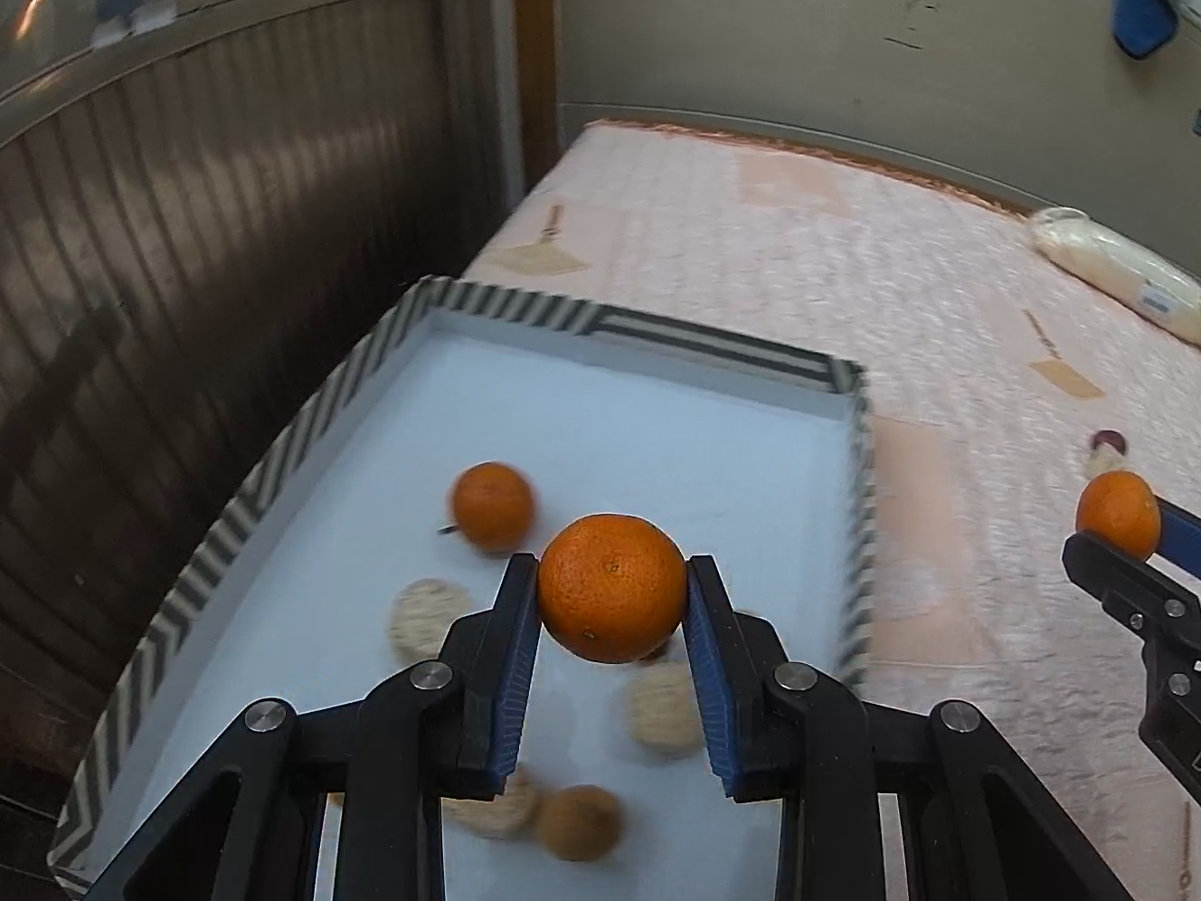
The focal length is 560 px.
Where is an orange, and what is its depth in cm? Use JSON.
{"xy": [613, 574], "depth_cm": 10.5}
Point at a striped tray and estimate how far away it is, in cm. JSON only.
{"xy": [533, 325], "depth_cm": 27.3}
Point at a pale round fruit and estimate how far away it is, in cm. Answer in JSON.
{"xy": [422, 611], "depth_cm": 16.9}
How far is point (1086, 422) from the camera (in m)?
0.270
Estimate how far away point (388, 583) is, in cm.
19.7
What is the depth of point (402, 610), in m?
0.168
